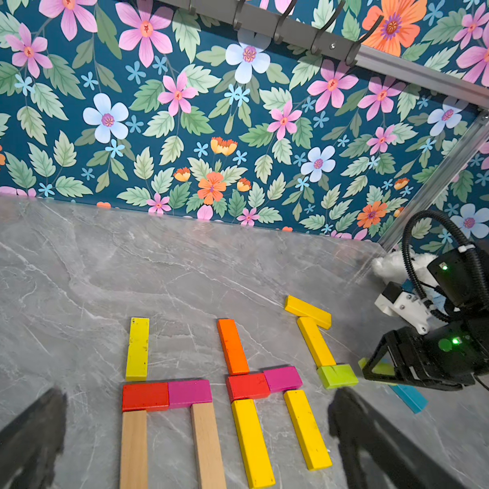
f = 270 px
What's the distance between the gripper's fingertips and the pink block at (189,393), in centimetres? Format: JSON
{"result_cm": 31.5}
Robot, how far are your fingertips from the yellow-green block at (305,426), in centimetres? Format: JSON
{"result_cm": 37.3}
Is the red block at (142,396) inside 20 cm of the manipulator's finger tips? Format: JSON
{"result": false}
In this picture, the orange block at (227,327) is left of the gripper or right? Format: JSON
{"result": "right"}
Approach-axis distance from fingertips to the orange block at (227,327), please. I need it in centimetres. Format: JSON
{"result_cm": 29.8}
